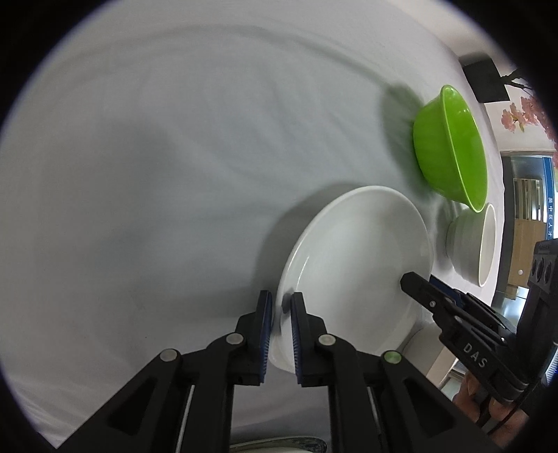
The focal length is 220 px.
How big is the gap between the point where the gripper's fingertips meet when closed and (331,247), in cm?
4.5

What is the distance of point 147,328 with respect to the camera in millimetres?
98

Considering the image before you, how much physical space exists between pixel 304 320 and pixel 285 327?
4.3 cm

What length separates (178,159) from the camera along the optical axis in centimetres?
9.5

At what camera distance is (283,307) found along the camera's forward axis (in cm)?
12.3

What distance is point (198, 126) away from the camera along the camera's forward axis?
9.6cm

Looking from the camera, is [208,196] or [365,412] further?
[208,196]

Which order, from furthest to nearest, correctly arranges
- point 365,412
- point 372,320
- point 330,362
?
1. point 372,320
2. point 330,362
3. point 365,412

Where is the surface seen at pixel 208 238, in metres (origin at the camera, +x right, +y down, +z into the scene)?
(-0.036, -0.001, 0.106)

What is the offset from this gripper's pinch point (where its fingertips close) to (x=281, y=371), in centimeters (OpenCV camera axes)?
(0.2, 5.9, 0.2)

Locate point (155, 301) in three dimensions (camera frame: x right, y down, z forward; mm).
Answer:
(-67, 33, 99)

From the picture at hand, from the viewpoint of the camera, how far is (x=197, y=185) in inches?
3.96

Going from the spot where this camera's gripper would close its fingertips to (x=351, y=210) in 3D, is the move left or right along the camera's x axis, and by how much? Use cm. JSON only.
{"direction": "right", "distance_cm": 4.7}

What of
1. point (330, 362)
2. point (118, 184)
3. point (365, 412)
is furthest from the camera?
point (118, 184)

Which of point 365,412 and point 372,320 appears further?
point 372,320

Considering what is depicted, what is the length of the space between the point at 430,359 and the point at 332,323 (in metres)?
0.127

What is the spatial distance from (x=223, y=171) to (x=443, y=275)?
26.3 cm

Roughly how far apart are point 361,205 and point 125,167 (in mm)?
143

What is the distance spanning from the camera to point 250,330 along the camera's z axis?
8.4cm

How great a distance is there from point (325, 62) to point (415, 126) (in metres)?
0.108

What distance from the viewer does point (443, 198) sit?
0.183 meters

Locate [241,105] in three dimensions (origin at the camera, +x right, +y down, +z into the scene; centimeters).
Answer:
(-2.1, -7.6, 10.2)

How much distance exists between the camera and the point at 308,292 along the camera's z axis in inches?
5.21

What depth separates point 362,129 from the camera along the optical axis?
13.3 centimetres

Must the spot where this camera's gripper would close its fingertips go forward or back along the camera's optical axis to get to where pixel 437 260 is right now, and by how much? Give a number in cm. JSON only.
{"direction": "forward", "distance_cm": 6.3}

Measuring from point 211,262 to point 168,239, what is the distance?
2.6 cm
